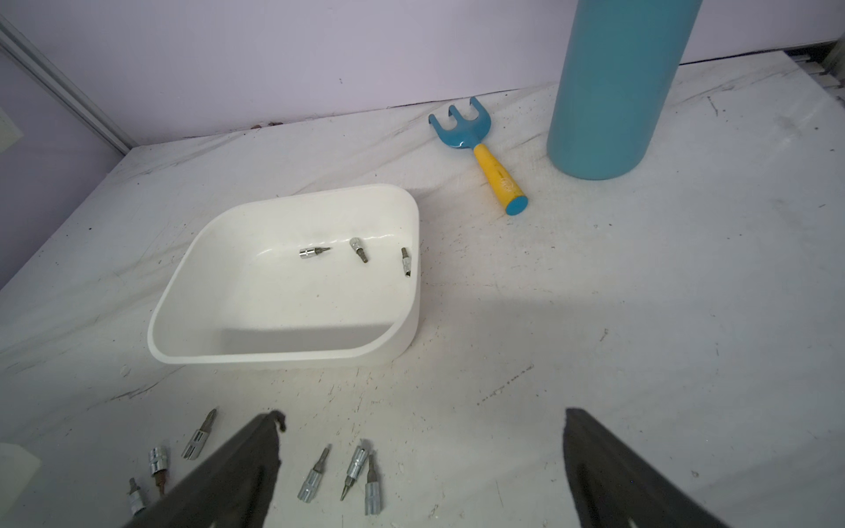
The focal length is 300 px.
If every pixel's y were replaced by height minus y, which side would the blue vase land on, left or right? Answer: Right
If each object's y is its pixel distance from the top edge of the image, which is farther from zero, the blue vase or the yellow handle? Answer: The yellow handle
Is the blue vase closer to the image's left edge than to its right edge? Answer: No
